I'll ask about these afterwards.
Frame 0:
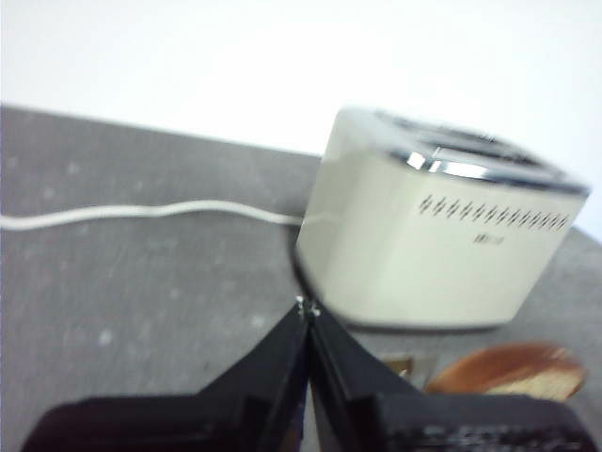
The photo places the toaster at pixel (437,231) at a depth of 358 millimetres.
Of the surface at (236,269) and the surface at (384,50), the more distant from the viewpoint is the surface at (384,50).
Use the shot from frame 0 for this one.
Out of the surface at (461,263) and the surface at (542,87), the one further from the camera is the surface at (542,87).
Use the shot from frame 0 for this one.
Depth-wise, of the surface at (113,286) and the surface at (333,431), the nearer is the surface at (333,431).
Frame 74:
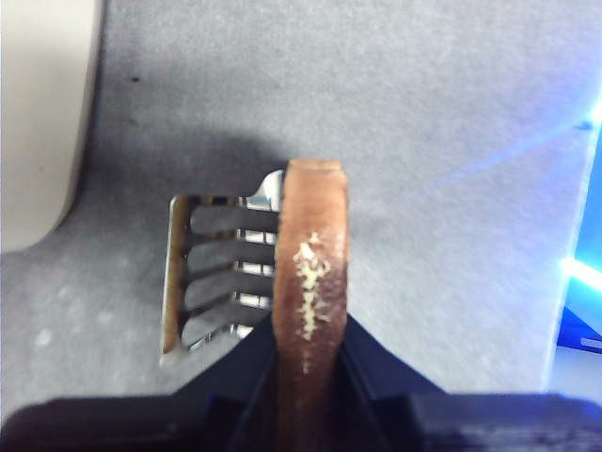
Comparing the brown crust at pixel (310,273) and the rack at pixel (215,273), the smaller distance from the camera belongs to the brown crust.
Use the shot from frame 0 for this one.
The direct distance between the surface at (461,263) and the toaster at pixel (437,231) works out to 50 millimetres.
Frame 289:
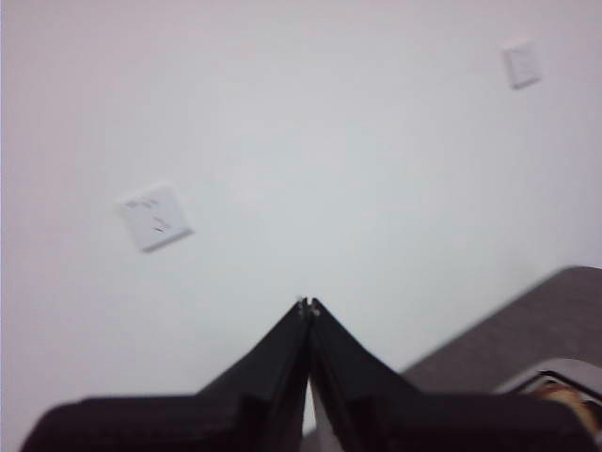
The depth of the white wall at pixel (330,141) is 803 millimetres.
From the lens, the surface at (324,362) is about 93 millimetres away.
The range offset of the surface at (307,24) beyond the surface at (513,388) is 198 millimetres.
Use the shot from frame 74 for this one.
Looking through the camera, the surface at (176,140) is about 255 millimetres away.
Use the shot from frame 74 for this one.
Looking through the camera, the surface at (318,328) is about 96 millimetres away.
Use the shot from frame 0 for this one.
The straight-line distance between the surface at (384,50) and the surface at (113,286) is 651 millimetres.
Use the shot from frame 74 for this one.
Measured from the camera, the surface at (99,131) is 260 millimetres away.
